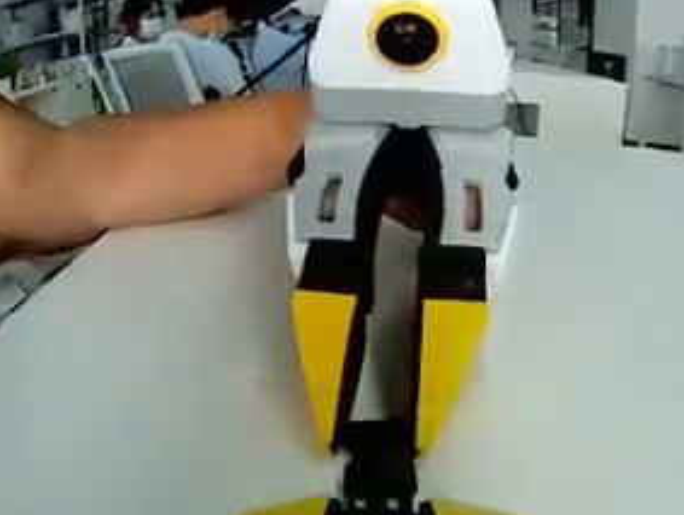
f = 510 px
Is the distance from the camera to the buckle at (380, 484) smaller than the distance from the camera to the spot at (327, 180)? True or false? true
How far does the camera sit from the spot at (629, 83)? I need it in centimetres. 400.7 cm
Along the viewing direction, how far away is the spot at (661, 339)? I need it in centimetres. 19.5 cm
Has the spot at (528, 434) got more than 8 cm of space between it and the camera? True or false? true
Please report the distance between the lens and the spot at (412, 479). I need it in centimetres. 13.0 cm
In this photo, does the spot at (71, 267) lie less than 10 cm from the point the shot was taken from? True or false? false
